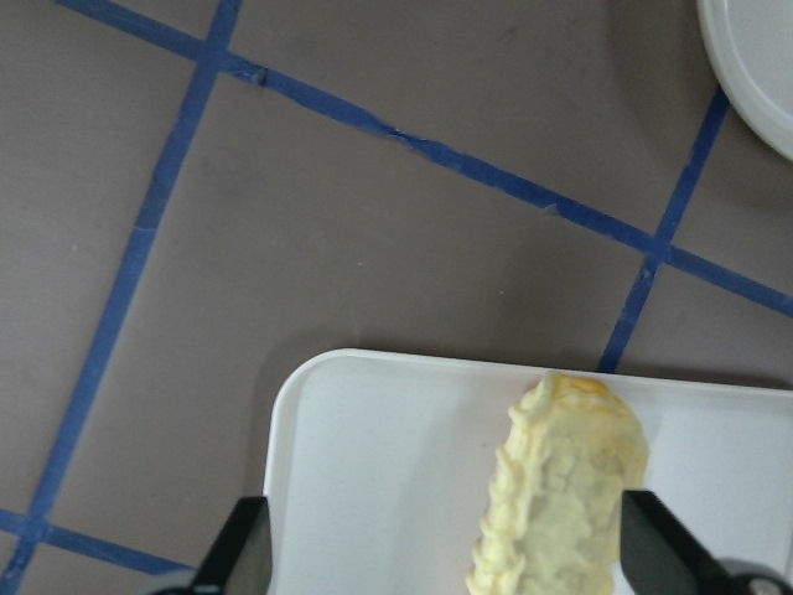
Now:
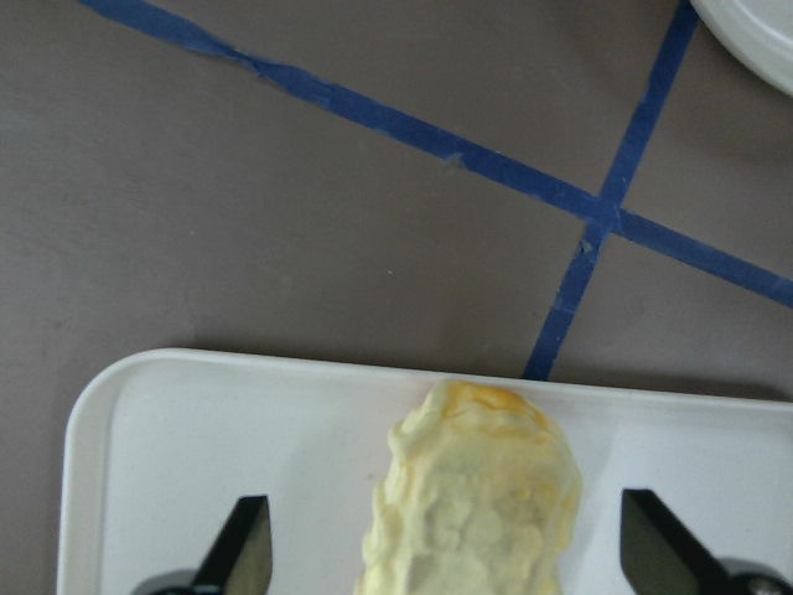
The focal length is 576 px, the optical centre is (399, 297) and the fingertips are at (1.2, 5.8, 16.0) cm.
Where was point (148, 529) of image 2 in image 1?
[319, 485]
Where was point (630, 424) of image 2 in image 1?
[676, 406]
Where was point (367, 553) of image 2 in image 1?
[495, 495]
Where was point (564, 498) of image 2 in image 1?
[638, 456]
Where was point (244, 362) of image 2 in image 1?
[398, 359]
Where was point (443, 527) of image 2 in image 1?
[553, 475]
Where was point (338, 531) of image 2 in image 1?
[459, 484]
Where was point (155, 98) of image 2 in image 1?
[337, 165]
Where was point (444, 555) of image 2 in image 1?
[553, 495]
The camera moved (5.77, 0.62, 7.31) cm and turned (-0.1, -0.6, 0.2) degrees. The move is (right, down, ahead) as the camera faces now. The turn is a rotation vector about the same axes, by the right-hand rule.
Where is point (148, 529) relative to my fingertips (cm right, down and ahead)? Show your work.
Same point in image 1: (319, 485)
Lens distortion: small
With the camera's turn undone = (319, 485) rotated by (0.1, 0.6, -0.2) degrees = (326, 484)
Parallax in x = 326 - 148 = 178 px
Pixels from centre = 326 - 399 = -73 px
Depth = (focal length * move right - pixels from centre * move ahead) / parallax = (576 * 5.77 - (-73) * 7.31) / 178 = (3323.52 - (-533.63)) / 178 = 3857.15 / 178 = 21.7 cm
Right of the camera = (x - centre x) * depth / focal length = (148 - 399) * 21.7 / 576 = -9.5 cm
Down from the camera = (y - centre y) * depth / focal length = (529 - 297) * 21.7 / 576 = 8.7 cm
Offset = (right, down, depth) - fingertips = (-9.5, 8.7, 21.7) - (1.2, 5.8, 16.0) = (-10.7, 2.9, 5.7) cm
Would the fingertips close on that exact spot? no
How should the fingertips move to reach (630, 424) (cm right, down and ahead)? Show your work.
Same point in image 1: (676, 406)
Lens distortion: small
With the camera's turn undone = (676, 406) rotated by (0.1, 0.6, -0.2) degrees = (684, 405)
Parallax in x = 684 - 630 = 54 px
Pixels from centre = 684 - 399 = 285 px
Depth = (focal length * move right - pixels from centre * move ahead) / parallax = (576 * 5.77 - 285 * 7.31) / 54 = (3323.52 - 2083.35) / 54 = 1240.17 / 54 = 23.0 cm
Right of the camera = (x - centre x) * depth / focal length = (630 - 399) * 23.0 / 576 = 9.2 cm
Down from the camera = (y - centre y) * depth / focal length = (424 - 297) * 23.0 / 576 = 5.1 cm
Offset = (right, down, depth) - fingertips = (9.2, 5.1, 23.0) - (1.2, 5.8, 16.0) = (8.0, -0.7, 7.0) cm
Would the fingertips close on that exact spot? no
